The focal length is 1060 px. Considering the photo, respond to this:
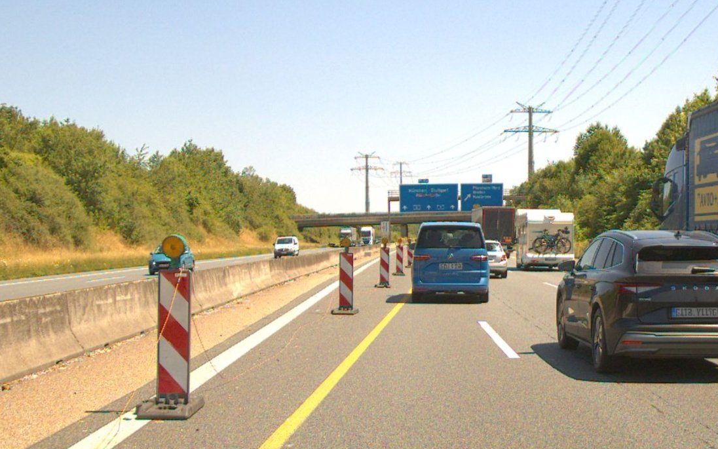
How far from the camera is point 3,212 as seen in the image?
73.2 metres

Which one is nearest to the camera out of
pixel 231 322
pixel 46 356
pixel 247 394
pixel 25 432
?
pixel 25 432

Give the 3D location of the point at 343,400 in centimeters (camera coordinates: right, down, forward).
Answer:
(-14, 159, 1007)

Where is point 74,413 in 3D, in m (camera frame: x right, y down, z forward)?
(-2.42, 1.55, 9.38)

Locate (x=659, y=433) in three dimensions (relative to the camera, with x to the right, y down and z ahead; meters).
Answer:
(2.38, 1.59, 8.22)

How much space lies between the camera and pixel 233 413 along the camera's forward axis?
944 centimetres

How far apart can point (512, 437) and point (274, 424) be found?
6.51 ft

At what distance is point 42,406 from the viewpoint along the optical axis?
9.89 meters

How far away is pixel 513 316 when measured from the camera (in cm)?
2101

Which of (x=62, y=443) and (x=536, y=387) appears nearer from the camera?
(x=62, y=443)

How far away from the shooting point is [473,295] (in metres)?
25.2

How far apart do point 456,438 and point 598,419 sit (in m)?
1.57

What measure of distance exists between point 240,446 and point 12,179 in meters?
75.4

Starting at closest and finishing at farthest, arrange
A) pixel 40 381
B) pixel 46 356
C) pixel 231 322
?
pixel 40 381
pixel 46 356
pixel 231 322

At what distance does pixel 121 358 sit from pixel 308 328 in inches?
187

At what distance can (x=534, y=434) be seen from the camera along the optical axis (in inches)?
326

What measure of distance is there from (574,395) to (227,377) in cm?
381

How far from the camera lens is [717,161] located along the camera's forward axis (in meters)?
19.6

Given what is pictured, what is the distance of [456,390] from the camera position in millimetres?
10776

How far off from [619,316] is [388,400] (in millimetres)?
2731

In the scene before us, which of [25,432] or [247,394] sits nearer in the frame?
[25,432]

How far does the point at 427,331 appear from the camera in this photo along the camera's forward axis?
17.6 meters

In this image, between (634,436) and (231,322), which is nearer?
(634,436)
